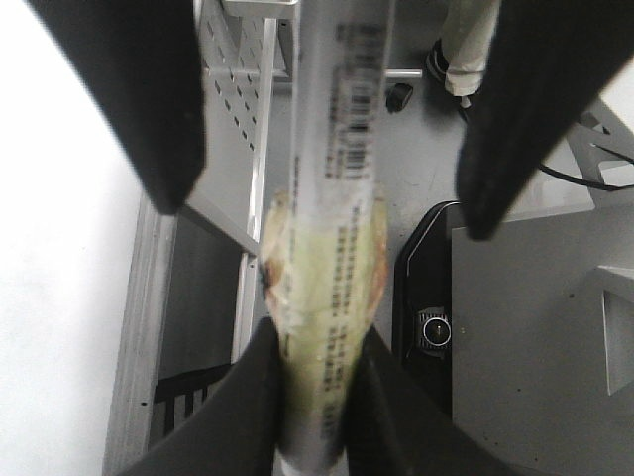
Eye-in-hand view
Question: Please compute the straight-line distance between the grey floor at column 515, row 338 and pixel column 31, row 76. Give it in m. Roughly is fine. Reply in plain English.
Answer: Best guess: 0.61 m.

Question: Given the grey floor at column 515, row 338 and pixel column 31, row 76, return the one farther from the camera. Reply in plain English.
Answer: The grey floor at column 515, row 338.

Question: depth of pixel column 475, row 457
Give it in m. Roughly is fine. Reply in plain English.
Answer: 0.07 m or so.

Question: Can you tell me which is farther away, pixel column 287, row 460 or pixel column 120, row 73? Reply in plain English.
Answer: Pixel column 287, row 460 is the farther one.

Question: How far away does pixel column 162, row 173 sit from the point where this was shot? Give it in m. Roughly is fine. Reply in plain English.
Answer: Somewhere near 0.09 m.

